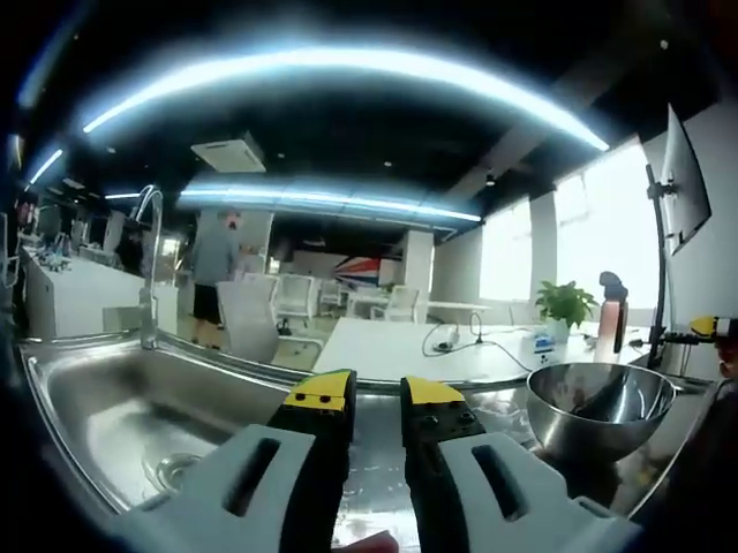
does point x=388, y=210 sit further than 30 feet away from the lens no
Tell me the distance from the viewpoint to point x=382, y=281. Give it in feet. Write numbers in words. seventeen feet
How far back from the lens is point x=577, y=279 (feet)? Write numbers in words. eight feet
